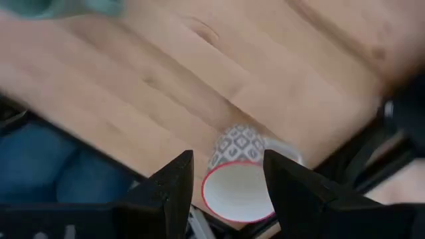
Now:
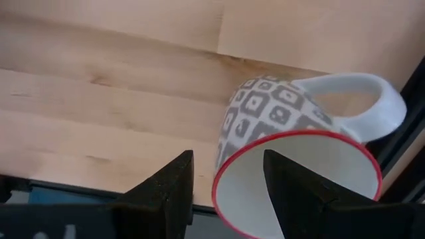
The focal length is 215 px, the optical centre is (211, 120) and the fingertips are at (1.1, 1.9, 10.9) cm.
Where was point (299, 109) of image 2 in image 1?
[261, 155]
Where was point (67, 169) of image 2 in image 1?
[84, 124]
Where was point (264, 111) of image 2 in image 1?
[246, 149]
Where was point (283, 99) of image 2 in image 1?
[256, 146]
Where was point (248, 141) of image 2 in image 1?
[235, 160]
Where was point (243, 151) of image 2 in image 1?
[231, 163]
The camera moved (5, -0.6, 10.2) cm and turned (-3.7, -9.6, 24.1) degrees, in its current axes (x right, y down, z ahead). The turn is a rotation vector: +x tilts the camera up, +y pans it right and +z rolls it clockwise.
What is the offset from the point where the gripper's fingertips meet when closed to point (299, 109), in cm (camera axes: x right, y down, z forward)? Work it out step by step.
Match in image 1: (261, 155)
Lens distortion: small
With the camera's turn undone = (261, 155) rotated by (3.7, 9.6, -24.1) degrees = (307, 111)
Shift in x = 307 - 299 = 8 px, too small to triangulate
Depth ~ 10.6 cm
Right of the camera = (x - centre x) * depth / focal length = (299 - 211) * 10.6 / 215 = 4.3 cm
Down from the camera = (y - centre y) * depth / focal length = (109 - 120) * 10.6 / 215 = -0.5 cm
From the fingertips = (right, down, depth) - fingertips = (4.3, -0.5, 10.6) - (1.1, 1.9, 10.9) = (3.2, -2.4, -0.3) cm
Would the fingertips close on that exact spot? no
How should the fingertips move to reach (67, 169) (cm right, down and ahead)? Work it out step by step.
Match in image 1: (84, 124)
Lens distortion: small
With the camera's turn undone = (84, 124) rotated by (3.7, 9.6, -24.1) degrees = (137, 151)
Shift in x = 137 - 67 = 70 px
Pixels from centre = 137 - 211 = -74 px
Depth = (focal length * move right - pixels from centre * move ahead) / shift = (215 * 5 - (-74) * 10.2) / 70 = (1075 - (-754.8)) / 70 = 1829.8 / 70 = 26.1 cm
Right of the camera ~ -17.8 cm
Down from the camera ~ 6.1 cm
From the fingertips = (right, down, depth) - fingertips = (-17.8, 6.1, 26.1) - (1.1, 1.9, 10.9) = (-18.9, 4.2, 15.2) cm
Would the fingertips close on that exact spot? no
